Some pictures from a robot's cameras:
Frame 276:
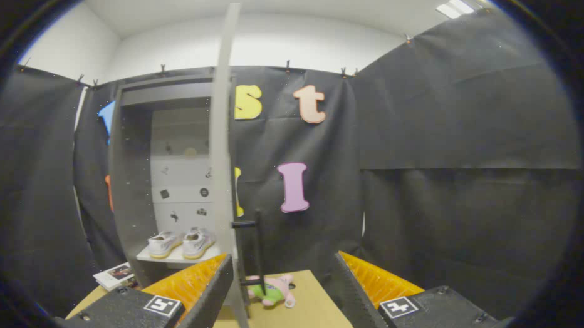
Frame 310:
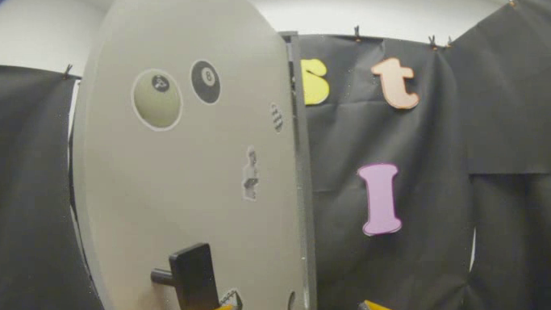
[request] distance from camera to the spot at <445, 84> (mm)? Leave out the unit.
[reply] 997
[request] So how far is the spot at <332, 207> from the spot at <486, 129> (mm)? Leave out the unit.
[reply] 743
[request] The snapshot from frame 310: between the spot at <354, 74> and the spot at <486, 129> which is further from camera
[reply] spot at <354, 74>
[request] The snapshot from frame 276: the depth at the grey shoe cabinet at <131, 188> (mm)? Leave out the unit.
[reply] 544
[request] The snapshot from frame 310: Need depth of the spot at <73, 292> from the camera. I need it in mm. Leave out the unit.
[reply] 799
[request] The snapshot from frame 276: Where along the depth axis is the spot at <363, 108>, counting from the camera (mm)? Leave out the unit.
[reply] 1190
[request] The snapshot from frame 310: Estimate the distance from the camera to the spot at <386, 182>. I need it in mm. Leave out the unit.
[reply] 953
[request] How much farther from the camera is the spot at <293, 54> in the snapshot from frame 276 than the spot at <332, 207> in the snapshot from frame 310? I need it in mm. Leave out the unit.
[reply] 233
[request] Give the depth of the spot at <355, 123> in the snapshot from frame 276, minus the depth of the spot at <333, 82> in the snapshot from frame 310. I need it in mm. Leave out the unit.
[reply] 216
